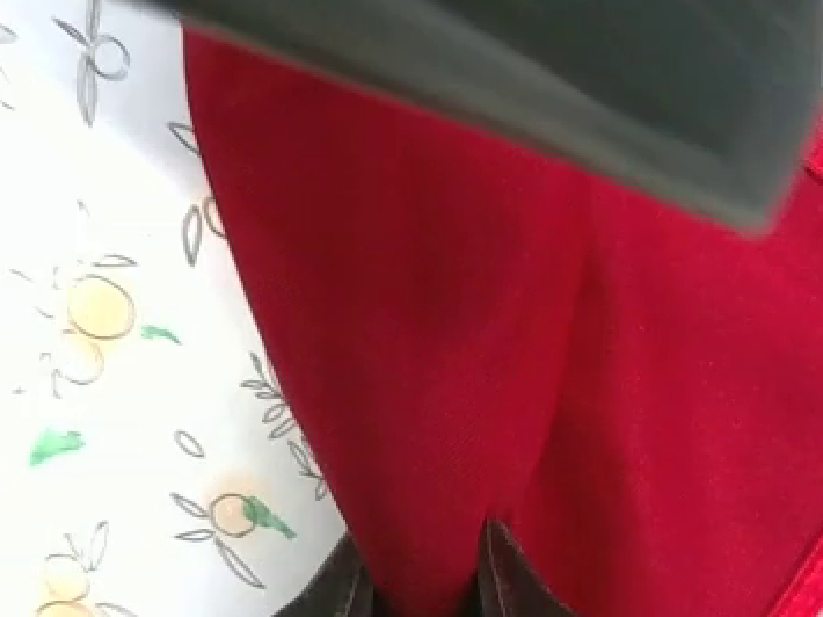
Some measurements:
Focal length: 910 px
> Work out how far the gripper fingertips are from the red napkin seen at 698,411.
4.9 cm
